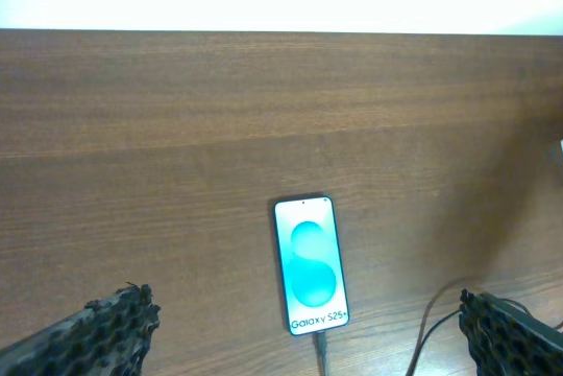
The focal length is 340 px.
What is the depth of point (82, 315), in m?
0.073
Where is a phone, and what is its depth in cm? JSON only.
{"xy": [307, 234], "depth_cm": 41.4}
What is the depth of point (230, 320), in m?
0.384
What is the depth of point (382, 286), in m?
0.439
